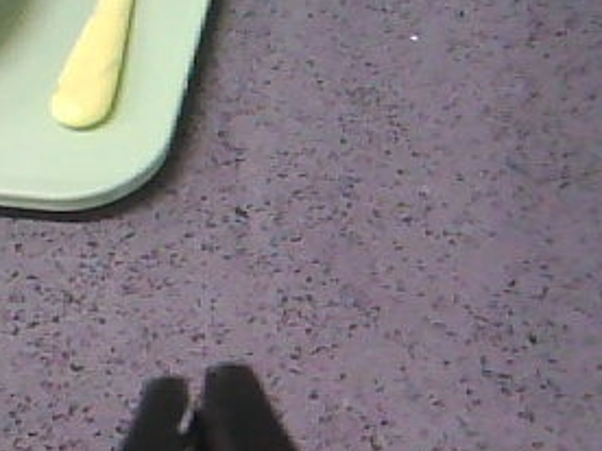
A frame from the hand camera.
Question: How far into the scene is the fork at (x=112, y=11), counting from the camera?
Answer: 42.4 centimetres

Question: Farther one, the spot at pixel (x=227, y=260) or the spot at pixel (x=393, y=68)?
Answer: The spot at pixel (x=393, y=68)

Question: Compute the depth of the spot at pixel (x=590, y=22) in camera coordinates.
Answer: 42.7 centimetres

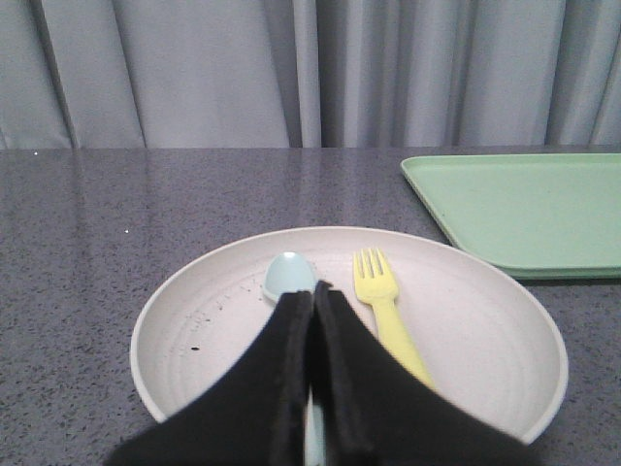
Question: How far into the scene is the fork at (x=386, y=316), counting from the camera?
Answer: 26.4 centimetres

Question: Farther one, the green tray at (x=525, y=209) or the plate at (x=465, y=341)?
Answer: The green tray

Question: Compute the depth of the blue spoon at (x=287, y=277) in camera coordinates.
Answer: 30.1 centimetres

